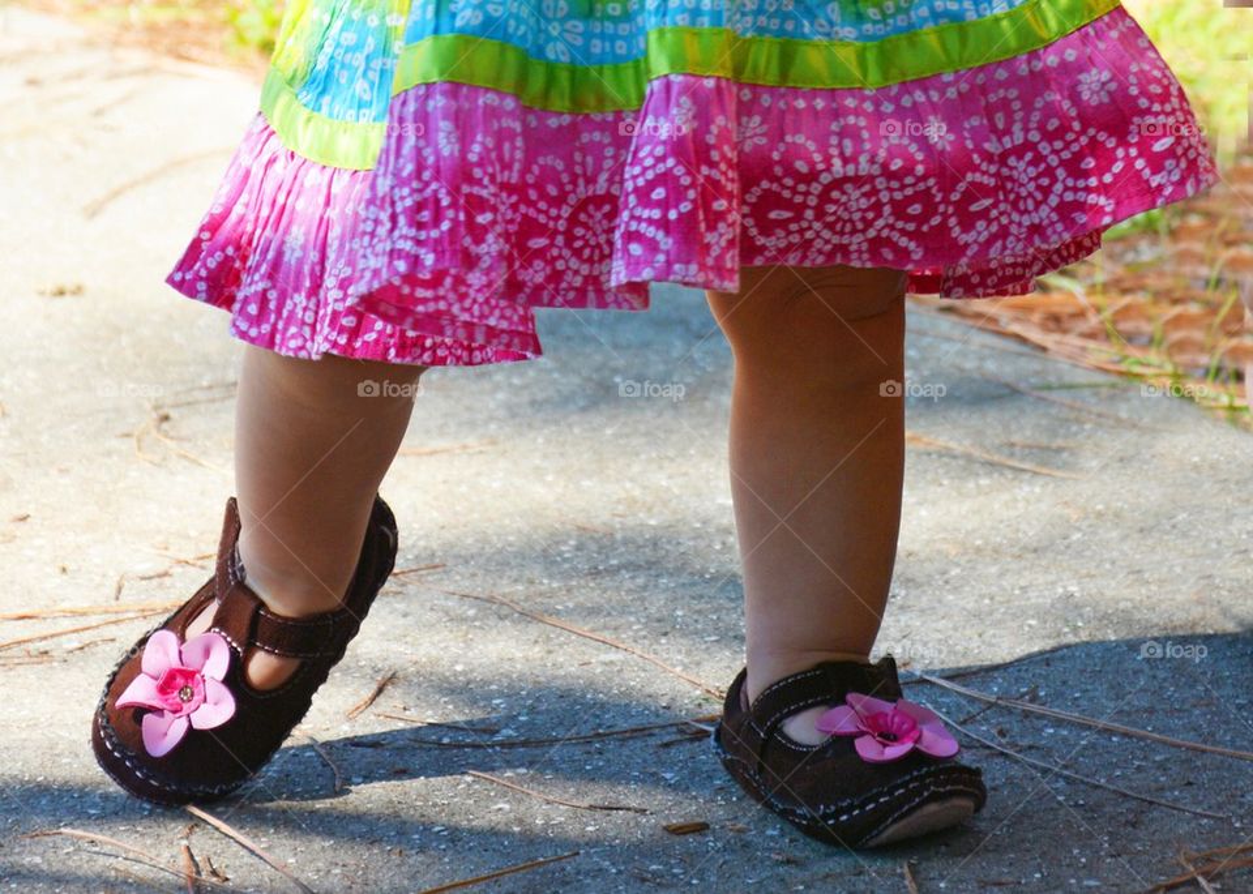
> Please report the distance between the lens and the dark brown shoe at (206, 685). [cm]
74.2
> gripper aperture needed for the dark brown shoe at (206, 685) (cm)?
5.3
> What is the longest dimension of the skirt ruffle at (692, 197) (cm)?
29.1
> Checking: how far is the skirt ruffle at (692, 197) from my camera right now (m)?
0.639
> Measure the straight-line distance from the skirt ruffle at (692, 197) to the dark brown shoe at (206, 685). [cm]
23.0
